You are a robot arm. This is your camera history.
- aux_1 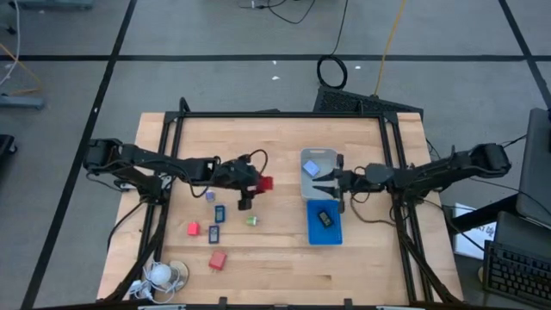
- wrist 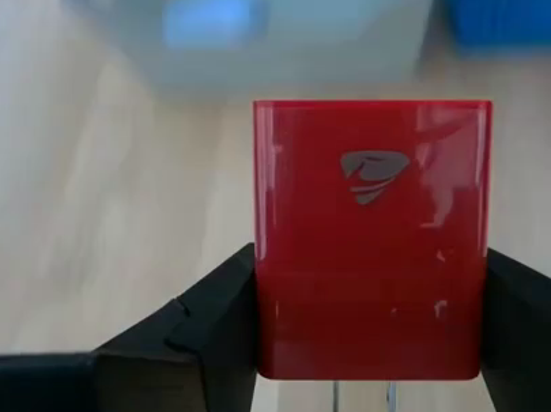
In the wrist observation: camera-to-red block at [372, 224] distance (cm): 8.2
